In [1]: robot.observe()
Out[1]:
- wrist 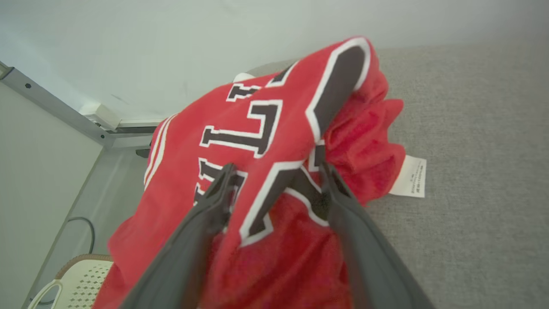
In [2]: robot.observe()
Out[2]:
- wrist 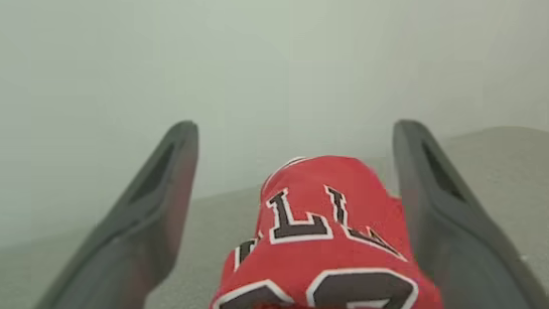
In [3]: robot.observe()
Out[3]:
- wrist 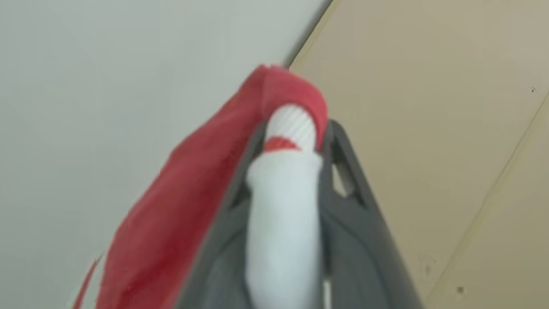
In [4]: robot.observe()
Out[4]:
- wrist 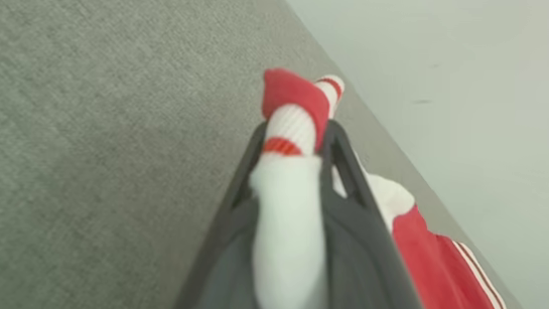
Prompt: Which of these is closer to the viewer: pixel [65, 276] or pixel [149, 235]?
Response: pixel [65, 276]

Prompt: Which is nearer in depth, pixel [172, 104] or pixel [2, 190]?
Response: pixel [2, 190]

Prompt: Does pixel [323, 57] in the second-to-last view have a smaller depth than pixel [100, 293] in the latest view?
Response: No.

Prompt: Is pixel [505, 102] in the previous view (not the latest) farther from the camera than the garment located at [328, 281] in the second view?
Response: Yes.

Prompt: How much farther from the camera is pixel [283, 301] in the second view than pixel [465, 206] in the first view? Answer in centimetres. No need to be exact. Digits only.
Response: 7

